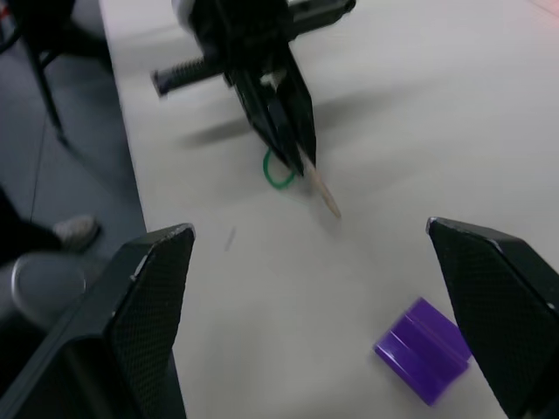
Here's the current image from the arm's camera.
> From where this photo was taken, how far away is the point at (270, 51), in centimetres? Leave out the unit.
18.8
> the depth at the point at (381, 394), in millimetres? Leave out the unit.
145
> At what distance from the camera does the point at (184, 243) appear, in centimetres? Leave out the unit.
9.5
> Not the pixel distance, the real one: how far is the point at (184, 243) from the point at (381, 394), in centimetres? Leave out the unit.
11.1
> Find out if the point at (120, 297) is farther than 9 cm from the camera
no
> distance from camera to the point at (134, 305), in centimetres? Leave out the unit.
6.2
